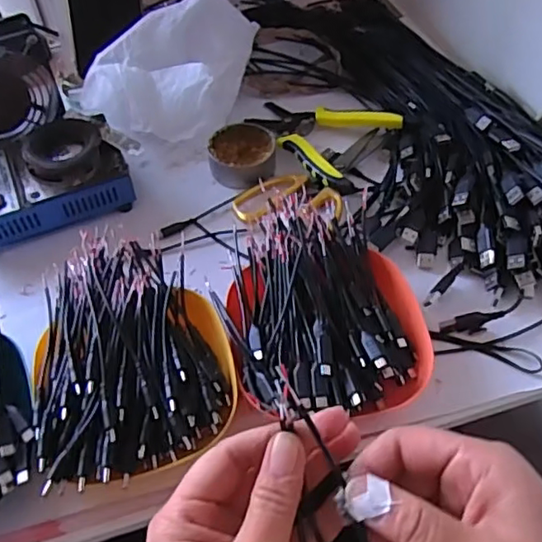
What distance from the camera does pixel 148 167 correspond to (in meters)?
0.564

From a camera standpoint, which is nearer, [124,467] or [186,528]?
[186,528]

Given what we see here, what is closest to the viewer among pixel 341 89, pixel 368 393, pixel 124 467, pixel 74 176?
pixel 124 467

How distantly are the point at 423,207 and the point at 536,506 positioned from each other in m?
0.304

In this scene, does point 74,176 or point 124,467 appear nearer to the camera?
point 124,467

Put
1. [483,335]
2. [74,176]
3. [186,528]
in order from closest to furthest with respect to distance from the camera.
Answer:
[186,528]
[483,335]
[74,176]

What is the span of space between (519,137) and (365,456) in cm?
37.0

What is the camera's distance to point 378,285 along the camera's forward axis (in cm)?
44.6

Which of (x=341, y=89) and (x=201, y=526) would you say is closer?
(x=201, y=526)

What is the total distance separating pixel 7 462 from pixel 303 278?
229 mm

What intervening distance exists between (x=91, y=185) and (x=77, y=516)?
0.891ft

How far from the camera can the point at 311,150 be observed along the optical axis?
1.807ft

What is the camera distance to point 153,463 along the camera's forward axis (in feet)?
1.208

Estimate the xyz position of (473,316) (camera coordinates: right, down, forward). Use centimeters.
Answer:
(15.0, 3.4, 44.4)

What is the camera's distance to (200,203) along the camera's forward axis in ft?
1.797

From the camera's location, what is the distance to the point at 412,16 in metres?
0.721

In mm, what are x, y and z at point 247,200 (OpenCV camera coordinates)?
(-21, -63, 528)

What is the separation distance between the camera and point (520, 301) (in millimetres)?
457

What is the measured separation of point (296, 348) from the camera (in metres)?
0.400

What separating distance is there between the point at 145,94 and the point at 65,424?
34.3cm

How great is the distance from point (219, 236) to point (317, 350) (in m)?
0.166

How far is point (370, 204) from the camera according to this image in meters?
0.524

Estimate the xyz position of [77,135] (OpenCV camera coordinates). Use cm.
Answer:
(-17.3, -12.0, 51.9)
